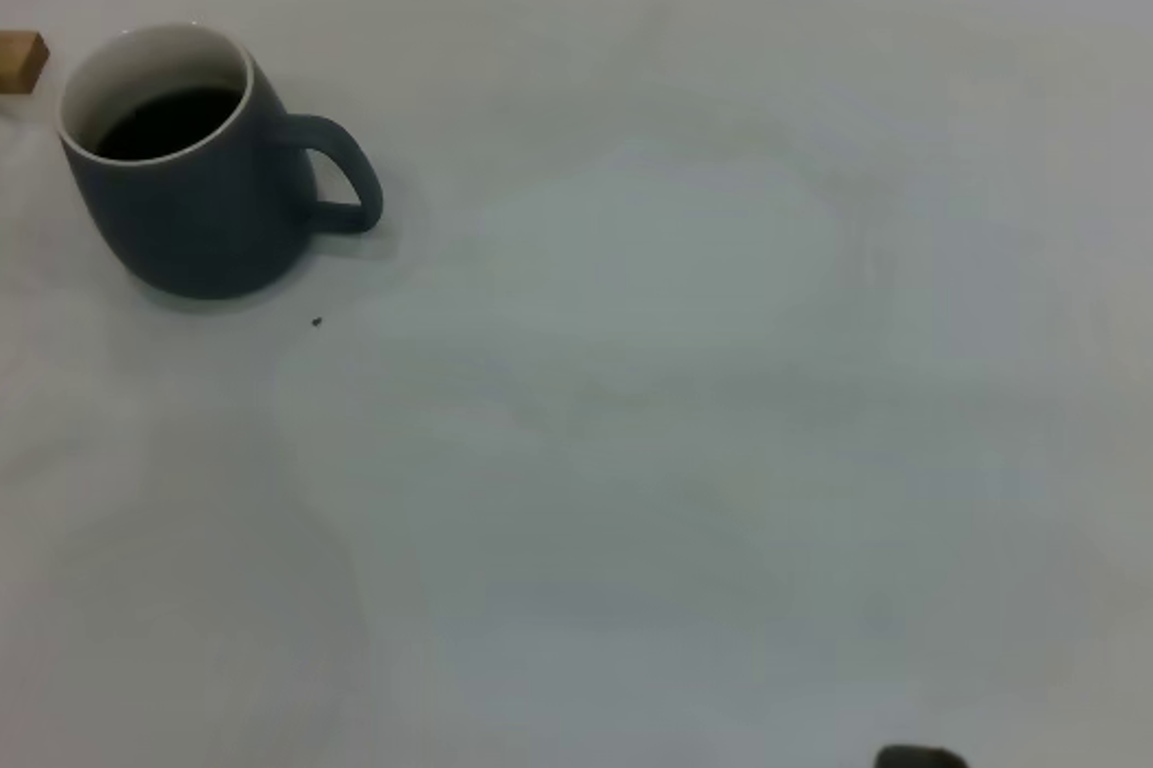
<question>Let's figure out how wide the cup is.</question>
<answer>approximately 9.1 cm</answer>
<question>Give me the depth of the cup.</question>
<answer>approximately 58.3 cm</answer>
